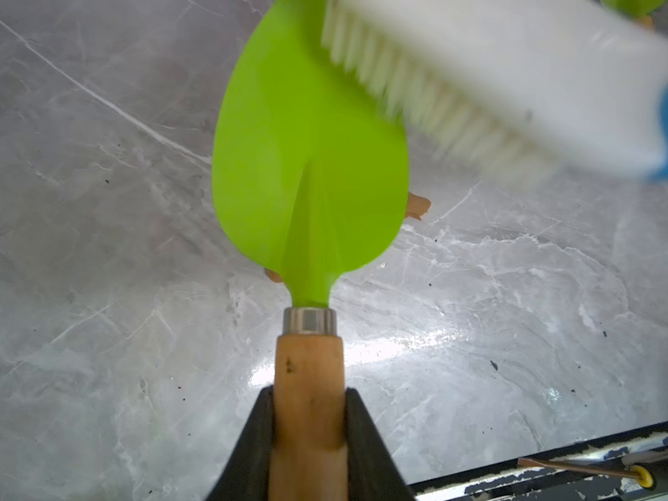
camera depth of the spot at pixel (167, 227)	20 centimeters
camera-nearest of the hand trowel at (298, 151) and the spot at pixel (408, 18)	the spot at pixel (408, 18)
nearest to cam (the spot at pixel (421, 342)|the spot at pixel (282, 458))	the spot at pixel (282, 458)
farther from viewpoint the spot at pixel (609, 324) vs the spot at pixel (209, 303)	the spot at pixel (609, 324)
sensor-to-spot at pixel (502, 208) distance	24 centimeters
